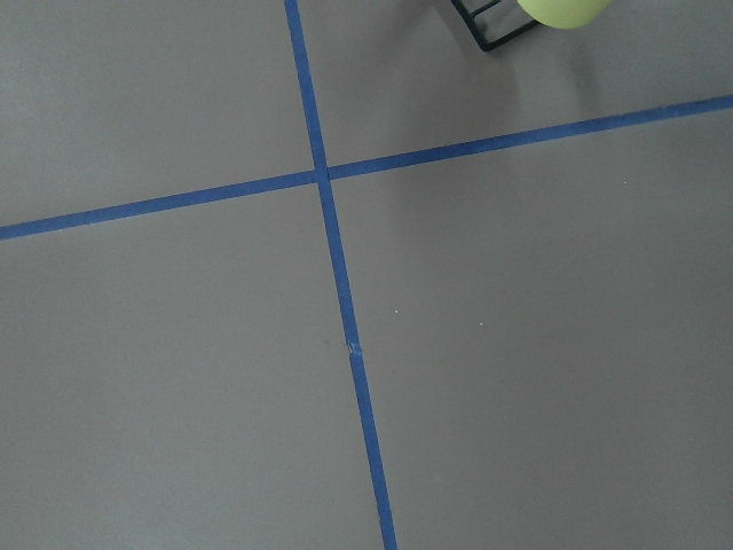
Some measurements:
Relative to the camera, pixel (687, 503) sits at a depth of 41.0 cm.
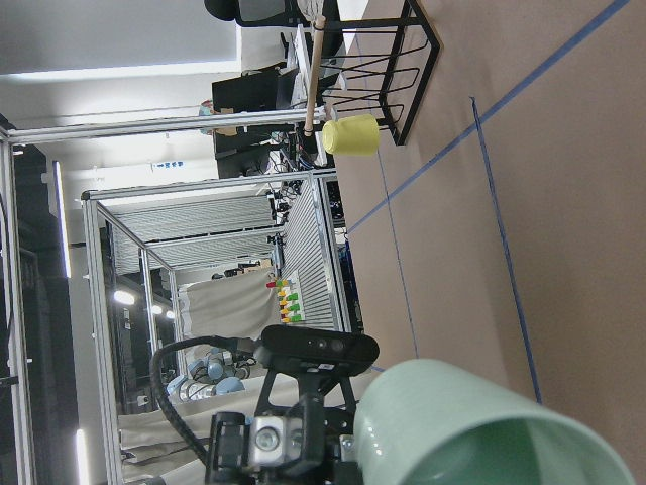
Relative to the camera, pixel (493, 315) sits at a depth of 67.3 cm.
